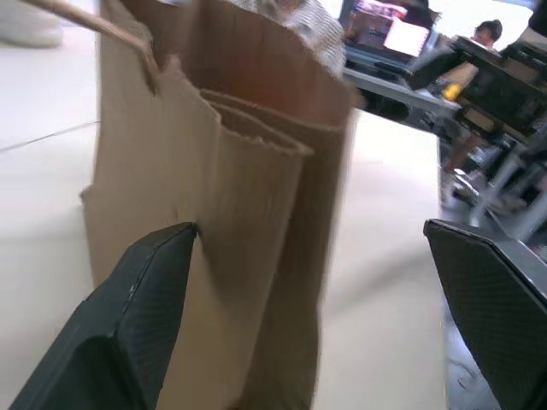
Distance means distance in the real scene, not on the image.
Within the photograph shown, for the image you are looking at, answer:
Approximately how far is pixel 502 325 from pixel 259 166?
0.061m

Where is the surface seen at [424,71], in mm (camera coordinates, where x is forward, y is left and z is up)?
(236, -106, 95)

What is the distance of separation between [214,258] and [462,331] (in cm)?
6.7

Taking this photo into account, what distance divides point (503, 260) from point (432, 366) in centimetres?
19.3

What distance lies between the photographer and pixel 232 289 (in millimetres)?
94

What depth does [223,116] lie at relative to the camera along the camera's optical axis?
0.284 feet

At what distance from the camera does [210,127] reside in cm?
8.7

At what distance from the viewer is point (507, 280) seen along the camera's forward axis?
0.067 metres

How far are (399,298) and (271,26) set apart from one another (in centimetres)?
22.7

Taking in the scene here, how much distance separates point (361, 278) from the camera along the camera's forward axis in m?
0.278

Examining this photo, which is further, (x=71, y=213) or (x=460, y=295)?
(x=71, y=213)

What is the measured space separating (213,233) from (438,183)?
47.9cm

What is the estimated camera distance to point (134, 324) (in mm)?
61

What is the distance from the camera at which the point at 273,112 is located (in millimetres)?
82

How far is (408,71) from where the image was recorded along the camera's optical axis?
240 mm

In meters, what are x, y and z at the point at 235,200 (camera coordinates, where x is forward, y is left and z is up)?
(0.084, 0.009, 0.002)

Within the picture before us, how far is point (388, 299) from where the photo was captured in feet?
0.874

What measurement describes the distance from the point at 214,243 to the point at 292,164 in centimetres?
3.3

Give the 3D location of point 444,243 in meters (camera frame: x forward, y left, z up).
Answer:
(0.091, -0.046, -0.010)

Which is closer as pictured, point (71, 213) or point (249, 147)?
point (249, 147)

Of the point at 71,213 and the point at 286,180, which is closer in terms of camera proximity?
the point at 286,180
